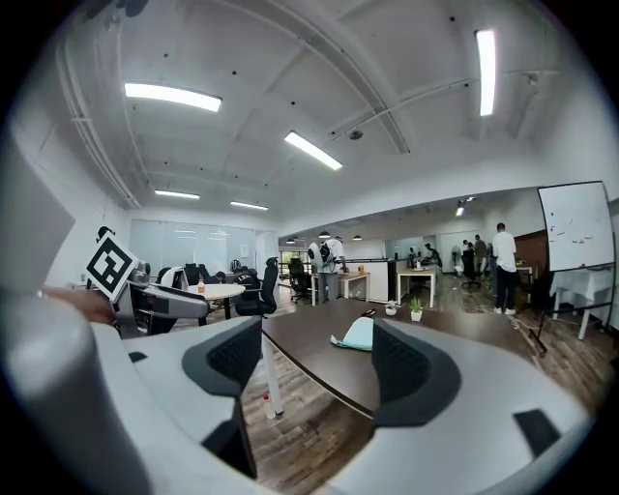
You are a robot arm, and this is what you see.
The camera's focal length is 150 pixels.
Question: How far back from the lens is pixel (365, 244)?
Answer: It's roughly 5.71 m from the lens.

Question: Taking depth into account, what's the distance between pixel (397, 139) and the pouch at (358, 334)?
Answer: Roughly 3.37 m.

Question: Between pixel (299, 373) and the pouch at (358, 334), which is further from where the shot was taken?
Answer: Pixel (299, 373) lies farther out.

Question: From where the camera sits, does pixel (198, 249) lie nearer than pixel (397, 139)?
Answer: No

